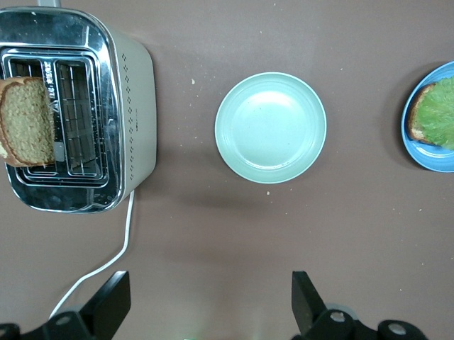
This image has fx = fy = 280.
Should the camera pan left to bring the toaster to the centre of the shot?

Yes

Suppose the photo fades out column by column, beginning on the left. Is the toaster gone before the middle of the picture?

Yes

